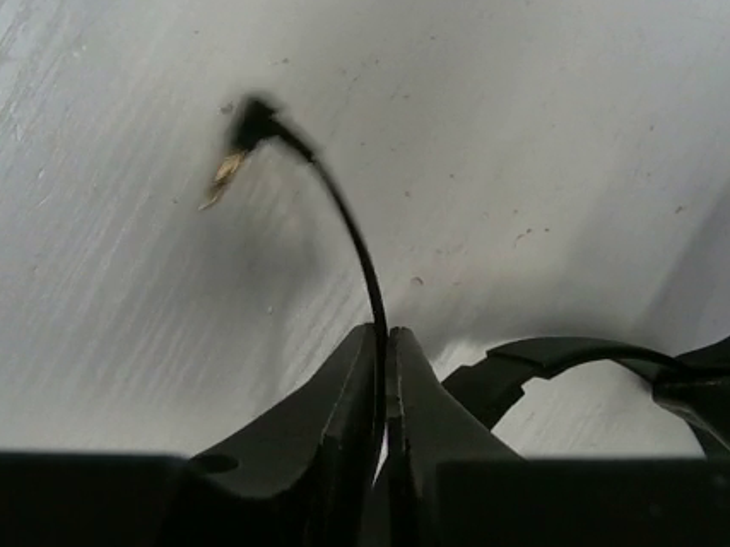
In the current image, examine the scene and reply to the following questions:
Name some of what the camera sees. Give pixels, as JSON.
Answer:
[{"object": "cord", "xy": [354, 233]}]

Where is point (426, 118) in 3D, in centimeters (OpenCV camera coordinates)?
(1.6, -3.9, 17.0)

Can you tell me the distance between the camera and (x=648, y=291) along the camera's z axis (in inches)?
8.16

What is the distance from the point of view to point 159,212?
156mm

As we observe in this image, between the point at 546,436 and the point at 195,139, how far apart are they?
5.39 inches

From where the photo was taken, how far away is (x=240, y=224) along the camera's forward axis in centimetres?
16.2

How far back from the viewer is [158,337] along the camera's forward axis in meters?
0.163

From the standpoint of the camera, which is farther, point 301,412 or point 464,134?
point 464,134

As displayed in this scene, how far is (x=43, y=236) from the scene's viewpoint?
5.88 inches

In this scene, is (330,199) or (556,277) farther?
(556,277)

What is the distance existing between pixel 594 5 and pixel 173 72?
0.112m

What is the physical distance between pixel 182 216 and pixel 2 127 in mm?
40

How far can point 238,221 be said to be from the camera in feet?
0.531

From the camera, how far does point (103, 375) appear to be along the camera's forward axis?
16.1 centimetres

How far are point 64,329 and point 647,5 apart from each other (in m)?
0.174

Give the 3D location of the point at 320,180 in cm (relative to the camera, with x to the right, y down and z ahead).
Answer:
(-1.1, -2.3, 16.6)

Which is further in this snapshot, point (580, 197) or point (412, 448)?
point (580, 197)

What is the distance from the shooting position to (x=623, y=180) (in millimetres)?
194
